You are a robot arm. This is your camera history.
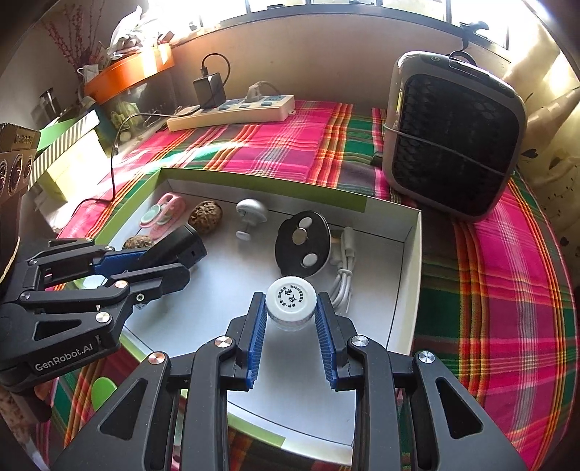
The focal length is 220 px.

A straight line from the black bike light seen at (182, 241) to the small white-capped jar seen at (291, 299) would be 0.080 m long.
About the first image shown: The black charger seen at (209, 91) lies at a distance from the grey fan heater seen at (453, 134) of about 0.377 m.
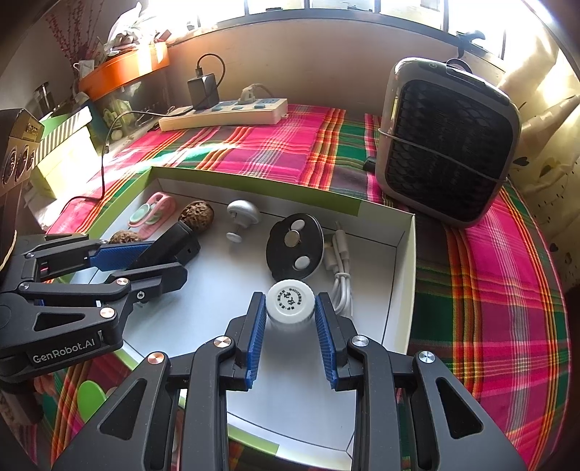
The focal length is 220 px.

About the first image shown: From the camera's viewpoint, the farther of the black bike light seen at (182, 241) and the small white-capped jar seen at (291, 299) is the black bike light.
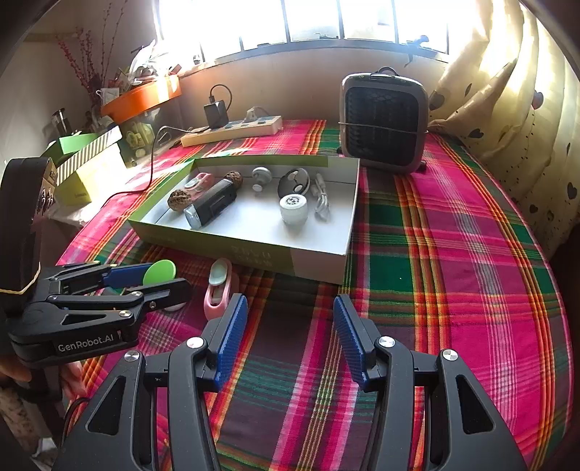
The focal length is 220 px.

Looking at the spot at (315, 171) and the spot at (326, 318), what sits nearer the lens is the spot at (326, 318).
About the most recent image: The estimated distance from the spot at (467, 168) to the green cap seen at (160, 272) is 0.465 m.
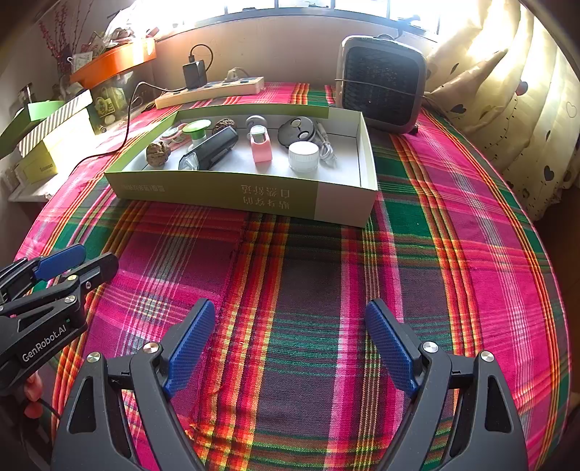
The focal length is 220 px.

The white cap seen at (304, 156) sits 0.181 m from the camera.
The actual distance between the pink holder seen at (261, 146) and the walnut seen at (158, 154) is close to 0.113 m.
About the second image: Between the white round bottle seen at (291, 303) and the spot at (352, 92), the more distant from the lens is the spot at (352, 92).
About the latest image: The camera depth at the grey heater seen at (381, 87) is 0.212 m.
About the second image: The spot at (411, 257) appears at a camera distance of 0.114 m.
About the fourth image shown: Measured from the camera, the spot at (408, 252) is 0.142 m away.
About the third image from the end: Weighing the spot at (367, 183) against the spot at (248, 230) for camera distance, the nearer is the spot at (248, 230).
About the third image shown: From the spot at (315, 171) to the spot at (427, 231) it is 0.148 m.
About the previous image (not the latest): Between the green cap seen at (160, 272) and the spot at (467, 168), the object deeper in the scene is the spot at (467, 168).
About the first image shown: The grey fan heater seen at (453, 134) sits 0.113 m from the camera.
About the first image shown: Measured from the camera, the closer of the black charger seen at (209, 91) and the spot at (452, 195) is the spot at (452, 195).
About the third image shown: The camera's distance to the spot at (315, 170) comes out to 0.260 m.
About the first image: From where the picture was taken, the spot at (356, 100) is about 0.378 m away.
